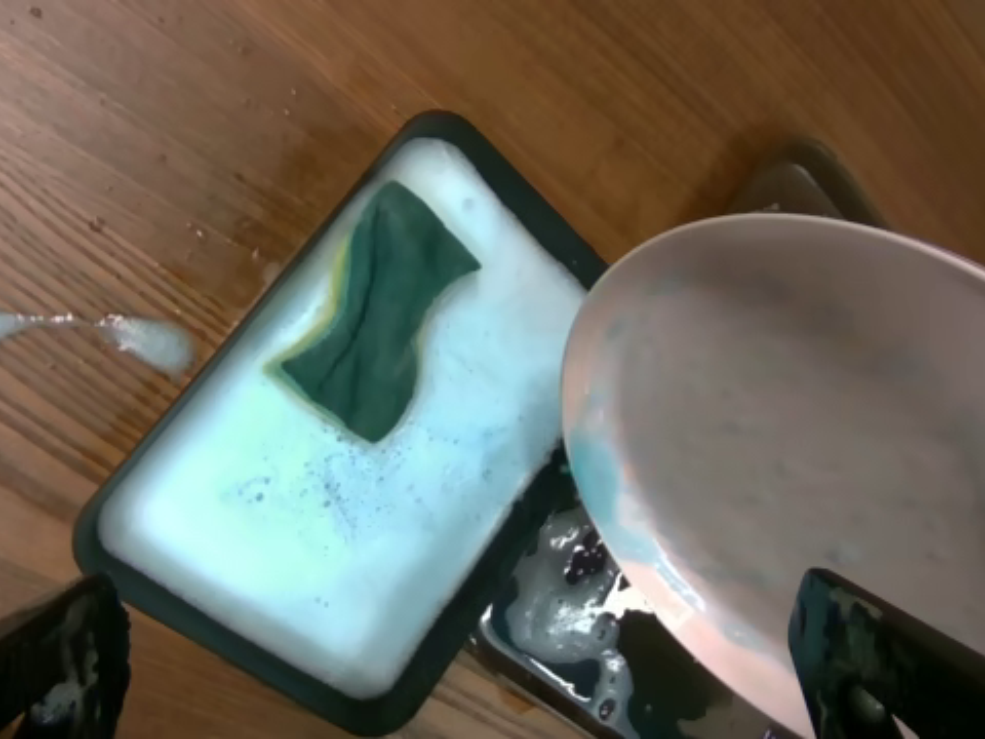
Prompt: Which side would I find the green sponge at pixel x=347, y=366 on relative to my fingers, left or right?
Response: left

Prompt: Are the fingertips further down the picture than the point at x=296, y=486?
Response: yes

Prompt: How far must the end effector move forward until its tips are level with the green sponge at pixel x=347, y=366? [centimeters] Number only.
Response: 23.5

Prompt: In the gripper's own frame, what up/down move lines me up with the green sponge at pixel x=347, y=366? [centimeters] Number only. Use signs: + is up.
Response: -7.5

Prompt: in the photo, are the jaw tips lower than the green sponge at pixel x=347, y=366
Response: yes

